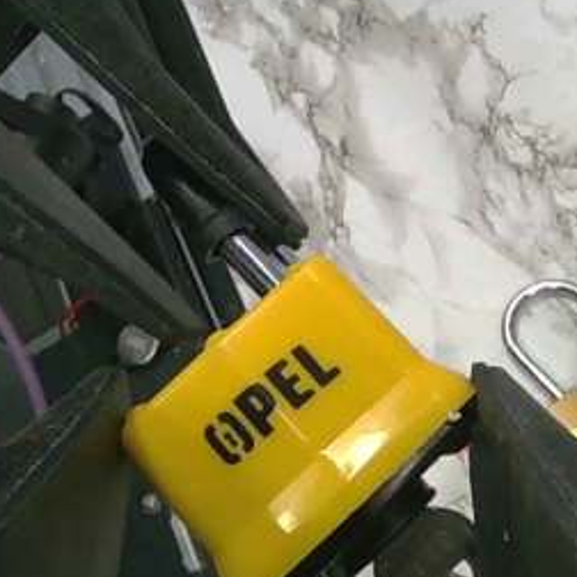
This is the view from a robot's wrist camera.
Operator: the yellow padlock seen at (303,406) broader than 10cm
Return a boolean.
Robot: False
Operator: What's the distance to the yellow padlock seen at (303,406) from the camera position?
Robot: Roughly 13.2cm from the viewpoint.
